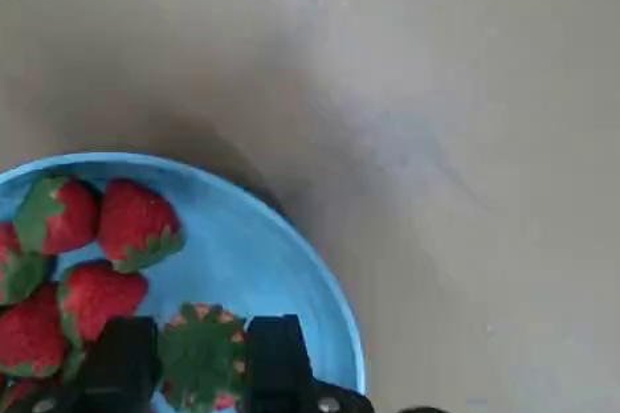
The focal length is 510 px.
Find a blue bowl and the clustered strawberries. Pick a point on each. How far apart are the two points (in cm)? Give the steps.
Blue bowl: at (337, 306), depth ≈ 19.8 cm
Clustered strawberries: at (28, 335), depth ≈ 20.3 cm
Difference across the image ≈ 12.2 cm
Depth difference = 20.3 − 19.8 = 0.5 cm
Distance = √(difference across the image² + depth difference²) = √(12.2² + 0.5²) = 12.2 cm
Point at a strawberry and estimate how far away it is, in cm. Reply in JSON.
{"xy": [203, 354], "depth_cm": 14.2}
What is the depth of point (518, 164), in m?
0.205
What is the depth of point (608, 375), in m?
0.226
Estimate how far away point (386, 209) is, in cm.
21.3
